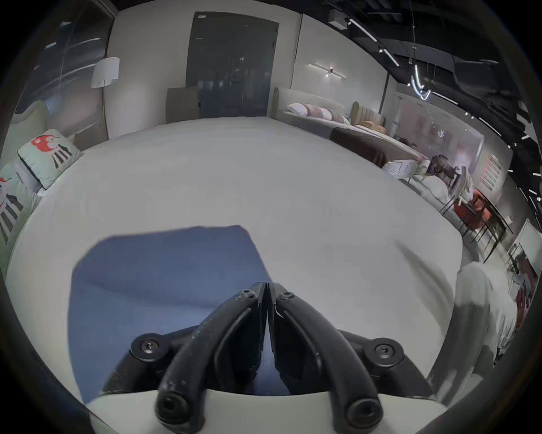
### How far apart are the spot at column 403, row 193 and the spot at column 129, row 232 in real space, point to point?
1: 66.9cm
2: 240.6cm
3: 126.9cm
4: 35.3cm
1

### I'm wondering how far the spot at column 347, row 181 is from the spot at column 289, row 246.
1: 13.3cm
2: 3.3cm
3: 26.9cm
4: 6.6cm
3

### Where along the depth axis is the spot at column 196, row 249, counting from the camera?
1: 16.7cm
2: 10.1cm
1

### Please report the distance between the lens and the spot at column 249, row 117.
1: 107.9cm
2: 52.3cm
1

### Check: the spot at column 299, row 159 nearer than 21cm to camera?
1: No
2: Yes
1

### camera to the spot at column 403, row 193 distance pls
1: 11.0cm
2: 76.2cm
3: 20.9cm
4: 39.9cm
4

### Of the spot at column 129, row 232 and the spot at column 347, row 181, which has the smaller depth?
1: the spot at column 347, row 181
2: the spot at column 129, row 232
2

